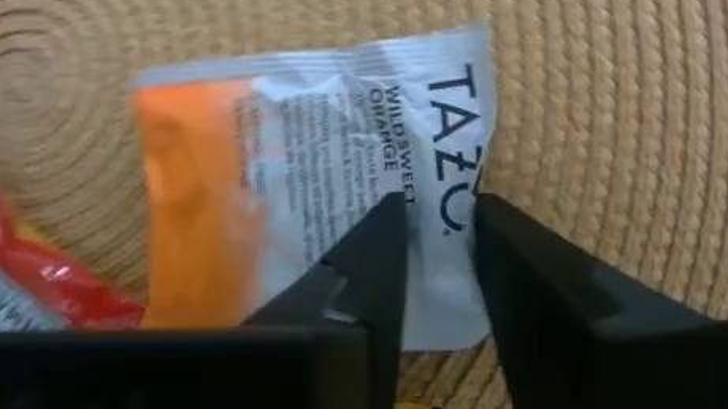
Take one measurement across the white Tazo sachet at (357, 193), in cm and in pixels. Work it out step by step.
Actual size ~ 6.8 cm
Opposite edges: (151, 206), (475, 187)
Size in pixels = sqrt((475 - 151)**2 + (206 - 187)**2) = 325 px
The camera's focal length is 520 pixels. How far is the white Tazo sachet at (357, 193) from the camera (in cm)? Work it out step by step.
Depth = focal length * actual size / size in pixels = 520 * 6.8 / 325 = 10.9 cm
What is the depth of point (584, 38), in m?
0.115
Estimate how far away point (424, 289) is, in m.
0.104
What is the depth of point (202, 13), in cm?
12.3
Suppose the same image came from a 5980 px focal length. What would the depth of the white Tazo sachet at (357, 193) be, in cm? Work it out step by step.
Depth = focal length * actual size / size in pixels = 5980 * 6.8 / 325 = 125.1 cm
